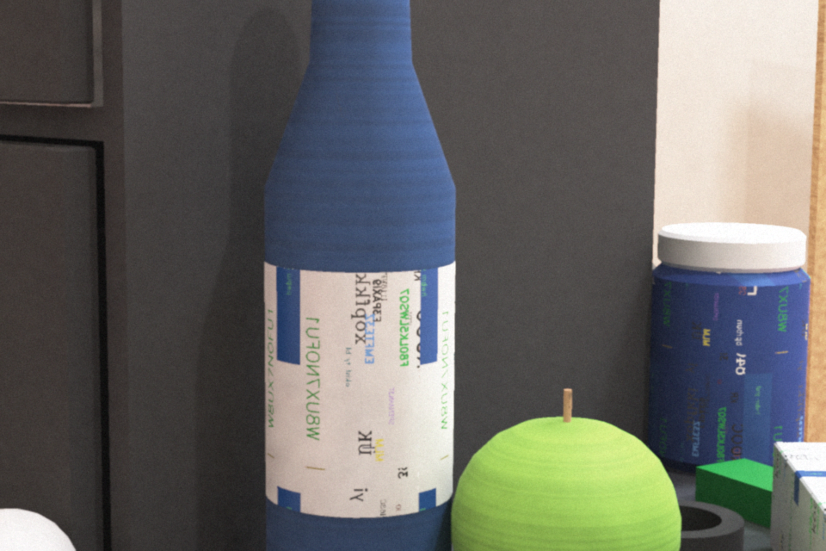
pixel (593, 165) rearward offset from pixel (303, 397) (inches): 6.8
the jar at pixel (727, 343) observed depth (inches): 26.3
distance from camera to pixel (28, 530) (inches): 18.3
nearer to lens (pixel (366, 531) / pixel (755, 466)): pixel (366, 531)
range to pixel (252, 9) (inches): 19.9
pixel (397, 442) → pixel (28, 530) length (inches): 4.4
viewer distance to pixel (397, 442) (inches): 18.8
